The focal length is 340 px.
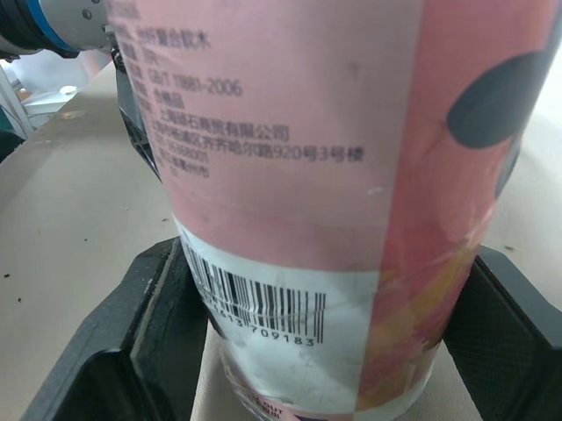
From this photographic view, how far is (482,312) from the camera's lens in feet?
0.218

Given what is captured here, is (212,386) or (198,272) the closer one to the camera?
(198,272)

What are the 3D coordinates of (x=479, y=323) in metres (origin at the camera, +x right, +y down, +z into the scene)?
(0.039, 0.022, 0.067)

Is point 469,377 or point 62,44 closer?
point 469,377

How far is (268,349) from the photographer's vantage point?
0.200 feet

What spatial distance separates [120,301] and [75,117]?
23.5 cm

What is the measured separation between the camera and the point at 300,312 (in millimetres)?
55

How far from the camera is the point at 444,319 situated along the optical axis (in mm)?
65

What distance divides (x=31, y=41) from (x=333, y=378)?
26.4cm

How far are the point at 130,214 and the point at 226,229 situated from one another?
0.110m

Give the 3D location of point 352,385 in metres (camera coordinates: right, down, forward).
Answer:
(0.013, 0.032, 0.063)

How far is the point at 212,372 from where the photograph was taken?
90mm

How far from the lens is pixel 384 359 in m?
0.060

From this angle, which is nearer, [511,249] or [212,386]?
[212,386]

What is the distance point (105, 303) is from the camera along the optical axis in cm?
6.0

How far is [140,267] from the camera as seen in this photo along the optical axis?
0.067 m

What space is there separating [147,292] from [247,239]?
24 millimetres
